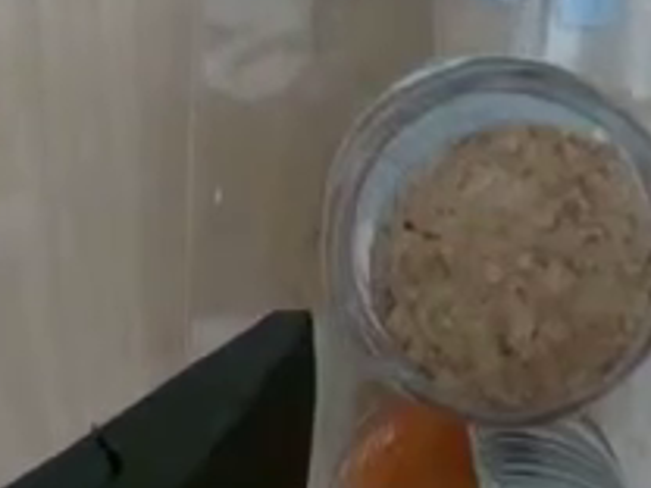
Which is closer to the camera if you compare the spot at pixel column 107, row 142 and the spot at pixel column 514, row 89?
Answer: The spot at pixel column 514, row 89 sits closer.
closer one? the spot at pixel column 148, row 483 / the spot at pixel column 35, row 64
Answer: Should be the spot at pixel column 148, row 483.
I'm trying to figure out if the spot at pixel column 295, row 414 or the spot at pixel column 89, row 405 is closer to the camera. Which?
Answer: The spot at pixel column 295, row 414 is nearer.
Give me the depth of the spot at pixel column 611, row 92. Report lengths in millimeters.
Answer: Roughly 149 mm.
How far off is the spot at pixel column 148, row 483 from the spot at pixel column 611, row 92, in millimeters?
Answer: That's roughly 105 mm.
